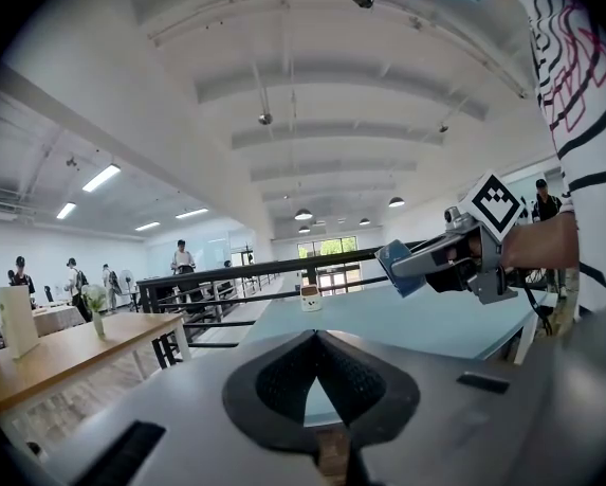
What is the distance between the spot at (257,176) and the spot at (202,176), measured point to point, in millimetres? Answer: 2837 mm.
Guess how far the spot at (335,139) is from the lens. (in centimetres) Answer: 374.4 cm.
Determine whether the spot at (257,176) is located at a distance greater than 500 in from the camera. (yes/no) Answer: No.
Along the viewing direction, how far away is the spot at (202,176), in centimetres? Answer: 230.8 cm.
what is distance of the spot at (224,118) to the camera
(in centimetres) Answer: 256.7 cm.
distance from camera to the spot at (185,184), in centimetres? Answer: 187.1 cm.
